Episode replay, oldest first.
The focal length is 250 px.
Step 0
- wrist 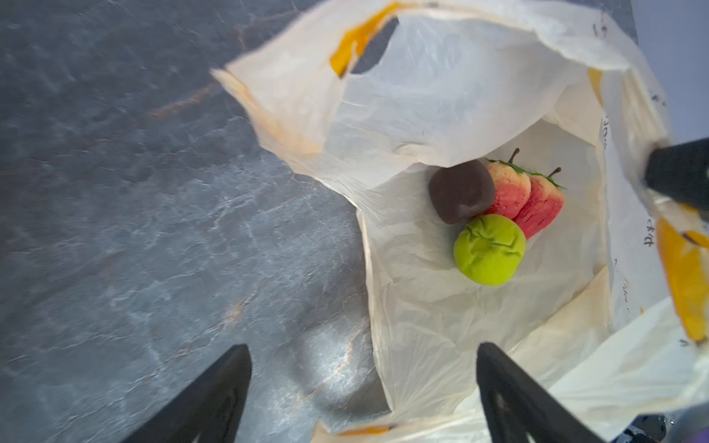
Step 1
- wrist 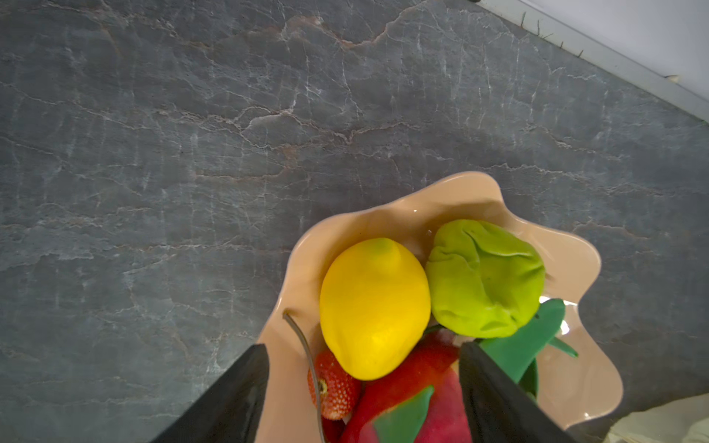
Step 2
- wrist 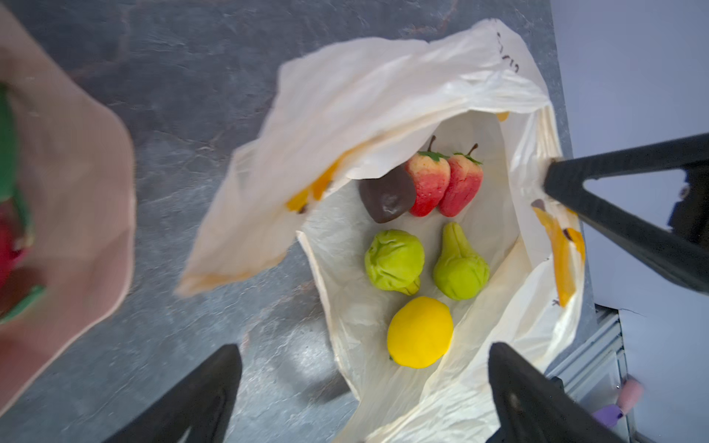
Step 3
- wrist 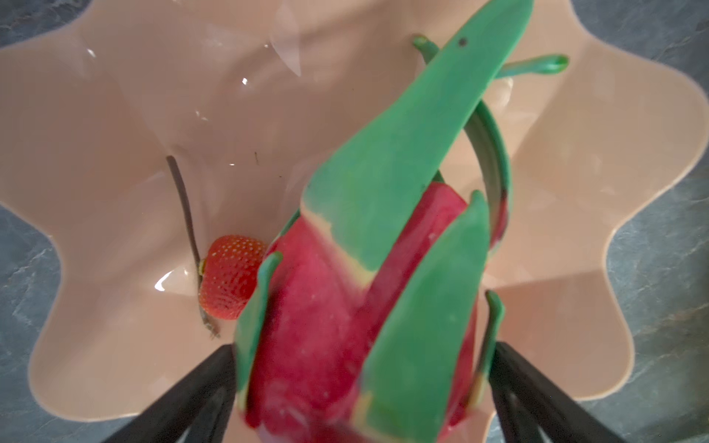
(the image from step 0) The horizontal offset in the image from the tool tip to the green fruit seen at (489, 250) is 13.0 cm to the right.
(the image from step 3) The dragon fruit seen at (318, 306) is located 3.9 cm from the end effector's fingertips.
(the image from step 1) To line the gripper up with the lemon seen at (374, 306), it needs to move 0.9 cm to the right.
